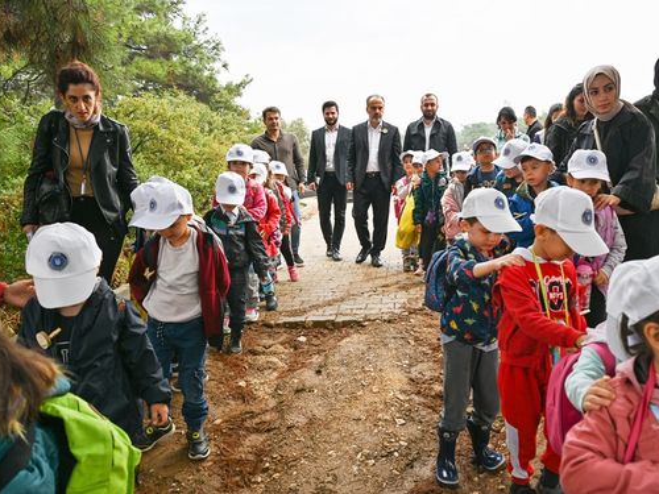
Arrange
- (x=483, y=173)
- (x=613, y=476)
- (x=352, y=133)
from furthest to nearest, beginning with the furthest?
(x=352, y=133)
(x=483, y=173)
(x=613, y=476)

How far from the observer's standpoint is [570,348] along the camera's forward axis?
2.36 m

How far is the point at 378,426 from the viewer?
3.66m

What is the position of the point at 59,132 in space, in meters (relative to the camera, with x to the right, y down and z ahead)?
(-1.72, -0.73, 3.74)

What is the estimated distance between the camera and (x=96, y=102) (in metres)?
3.70

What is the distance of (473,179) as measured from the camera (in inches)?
213

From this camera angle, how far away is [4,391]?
1.33 m

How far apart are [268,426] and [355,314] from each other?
6.76 ft

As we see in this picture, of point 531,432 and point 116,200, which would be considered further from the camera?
point 116,200

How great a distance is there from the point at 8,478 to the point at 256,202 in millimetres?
4602

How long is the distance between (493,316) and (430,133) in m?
5.29

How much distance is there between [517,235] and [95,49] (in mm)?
3375

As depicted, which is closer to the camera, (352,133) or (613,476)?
(613,476)

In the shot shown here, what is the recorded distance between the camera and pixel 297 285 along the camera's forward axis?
7124 mm

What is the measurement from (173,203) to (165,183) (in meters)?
0.18

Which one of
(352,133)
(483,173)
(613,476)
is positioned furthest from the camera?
(352,133)

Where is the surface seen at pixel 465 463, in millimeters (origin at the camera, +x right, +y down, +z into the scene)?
(760, 1203, 3197)

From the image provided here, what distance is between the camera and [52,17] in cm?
416

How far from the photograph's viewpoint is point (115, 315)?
8.34 feet

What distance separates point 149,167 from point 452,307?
6986mm

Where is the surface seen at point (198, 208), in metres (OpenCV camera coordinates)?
(-2.17, -0.63, 9.66)

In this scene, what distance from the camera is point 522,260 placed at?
8.27 ft
